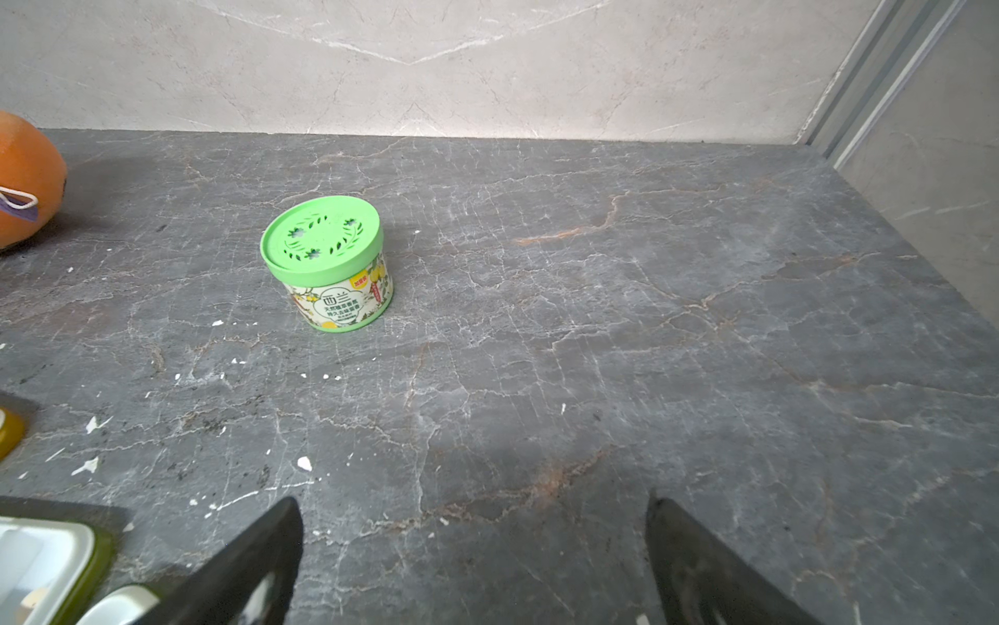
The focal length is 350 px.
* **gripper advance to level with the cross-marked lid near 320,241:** 14 centimetres
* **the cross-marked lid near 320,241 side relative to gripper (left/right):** left
